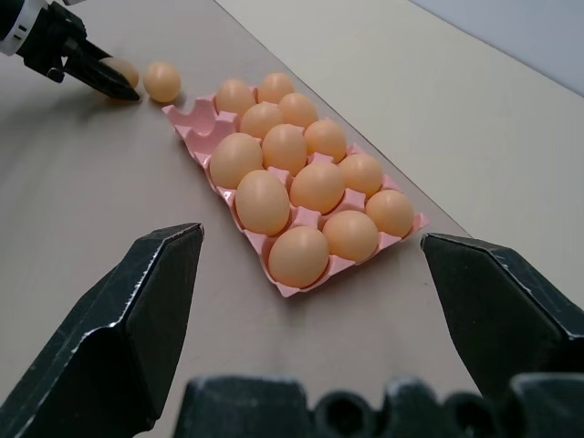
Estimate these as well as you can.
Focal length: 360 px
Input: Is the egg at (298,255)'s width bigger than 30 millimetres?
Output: Yes
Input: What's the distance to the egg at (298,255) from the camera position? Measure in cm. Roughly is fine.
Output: 24 centimetres
